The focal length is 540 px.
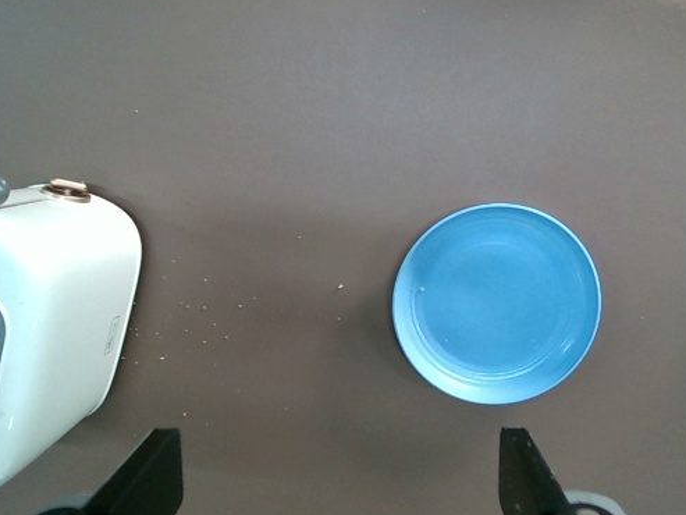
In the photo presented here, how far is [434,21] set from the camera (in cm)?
48.8

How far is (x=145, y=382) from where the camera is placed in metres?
0.57

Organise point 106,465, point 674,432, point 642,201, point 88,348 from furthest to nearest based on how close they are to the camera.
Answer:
point 106,465
point 674,432
point 642,201
point 88,348

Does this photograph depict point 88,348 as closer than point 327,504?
Yes

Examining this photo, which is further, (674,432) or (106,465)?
(106,465)

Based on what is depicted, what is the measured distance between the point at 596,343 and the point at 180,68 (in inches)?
19.30

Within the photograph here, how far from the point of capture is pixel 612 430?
0.55 meters

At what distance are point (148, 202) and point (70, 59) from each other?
0.15 metres

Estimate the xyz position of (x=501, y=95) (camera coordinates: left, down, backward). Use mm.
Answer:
(-151, -154, -497)

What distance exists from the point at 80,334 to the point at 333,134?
27.9 cm

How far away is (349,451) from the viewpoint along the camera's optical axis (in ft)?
1.89

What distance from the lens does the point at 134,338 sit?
56.5 cm

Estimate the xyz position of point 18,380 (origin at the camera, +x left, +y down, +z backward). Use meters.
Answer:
(0.233, 0.088, -0.404)

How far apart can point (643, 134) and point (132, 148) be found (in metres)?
0.49

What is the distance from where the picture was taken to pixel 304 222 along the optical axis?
531mm

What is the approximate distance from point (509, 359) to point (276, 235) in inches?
10.41

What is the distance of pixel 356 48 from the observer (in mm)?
497

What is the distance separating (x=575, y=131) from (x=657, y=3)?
0.14 meters

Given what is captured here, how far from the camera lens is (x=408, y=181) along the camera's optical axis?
0.52 meters

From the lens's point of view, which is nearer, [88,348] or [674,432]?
[88,348]

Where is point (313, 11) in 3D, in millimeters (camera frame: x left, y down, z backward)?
(27, -229, -493)

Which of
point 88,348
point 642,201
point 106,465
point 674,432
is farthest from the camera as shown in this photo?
point 106,465

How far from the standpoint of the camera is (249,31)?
50.0 cm
